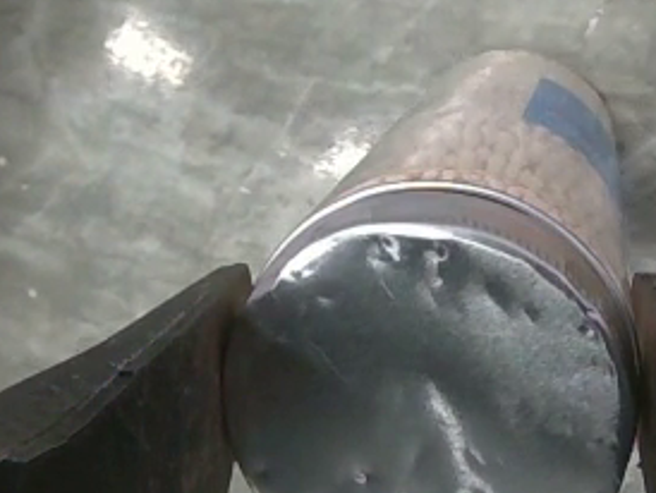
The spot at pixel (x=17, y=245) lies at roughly thirty-three centimetres from the camera.
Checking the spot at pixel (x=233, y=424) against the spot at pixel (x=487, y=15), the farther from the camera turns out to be the spot at pixel (x=487, y=15).
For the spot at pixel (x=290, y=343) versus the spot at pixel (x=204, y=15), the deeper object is the spot at pixel (x=204, y=15).
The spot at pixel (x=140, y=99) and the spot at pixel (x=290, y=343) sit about eighteen centimetres from each other.
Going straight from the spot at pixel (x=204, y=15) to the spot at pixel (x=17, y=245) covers ten centimetres.
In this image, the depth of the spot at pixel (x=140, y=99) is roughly thirty centimetres.
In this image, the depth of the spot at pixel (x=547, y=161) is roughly sixteen centimetres.
